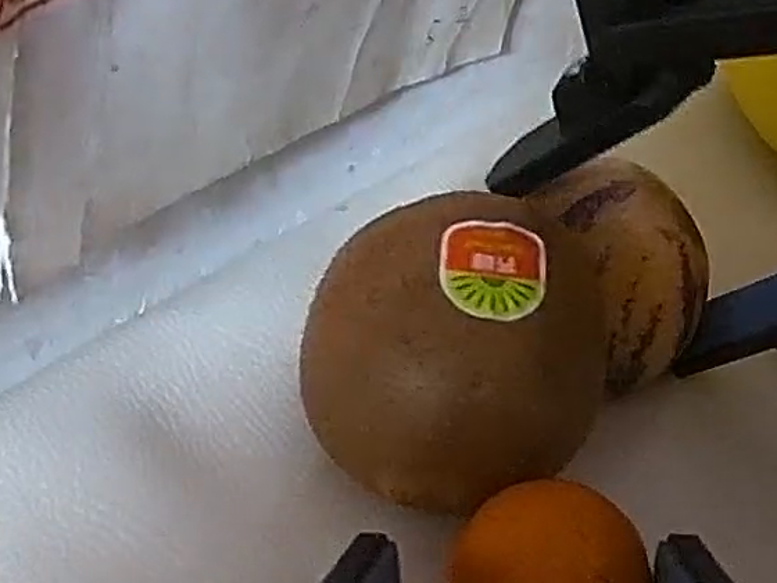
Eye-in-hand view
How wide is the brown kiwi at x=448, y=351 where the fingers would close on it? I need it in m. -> 0.053 meters
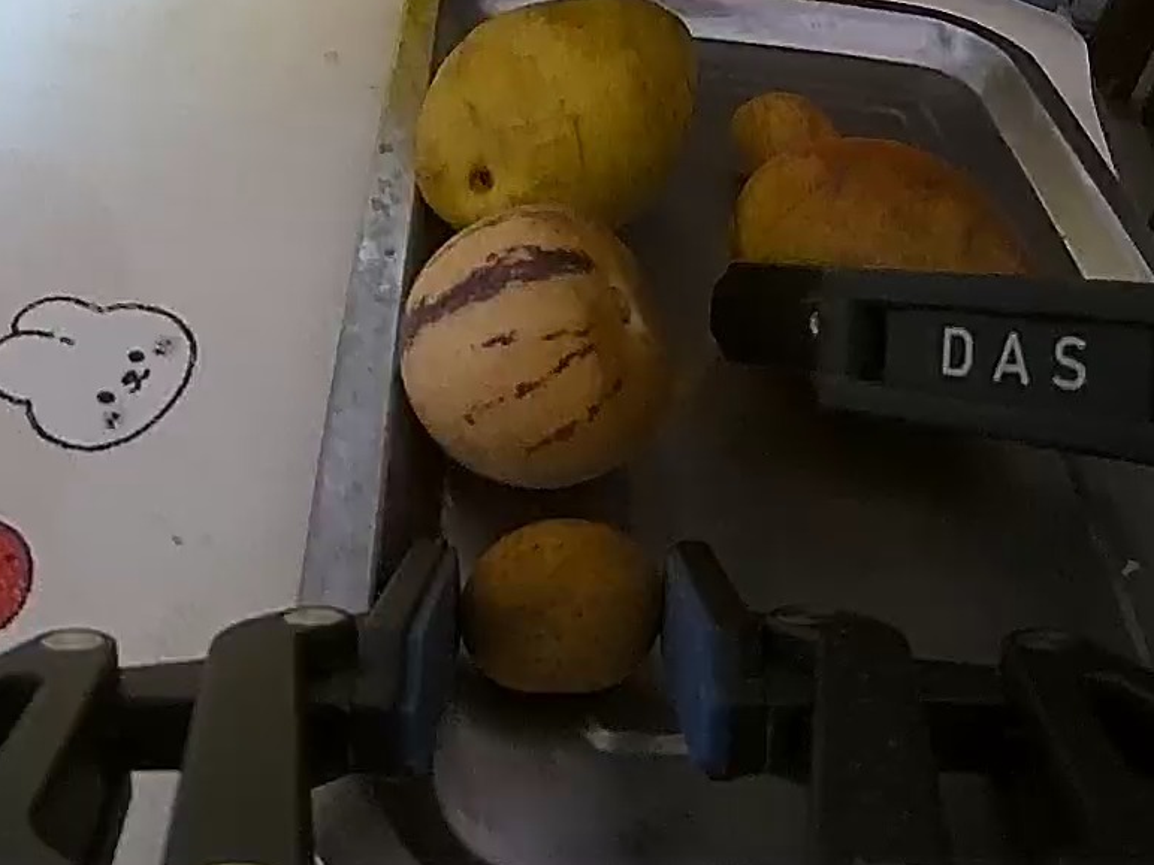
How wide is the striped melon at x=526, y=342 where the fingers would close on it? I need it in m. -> 0.042 meters
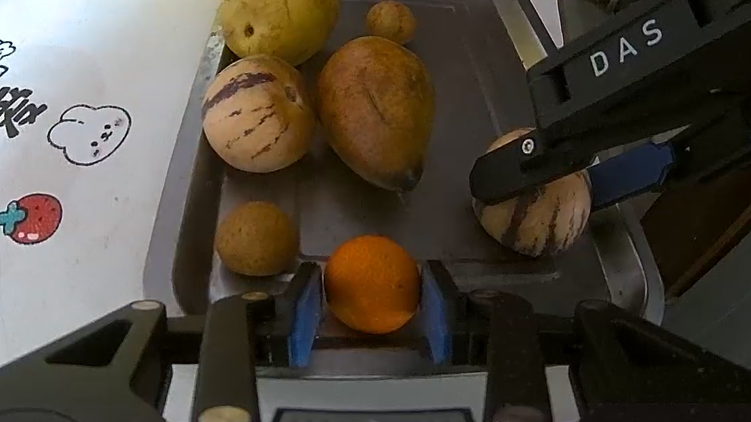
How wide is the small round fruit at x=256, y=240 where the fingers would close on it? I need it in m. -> 0.030 meters
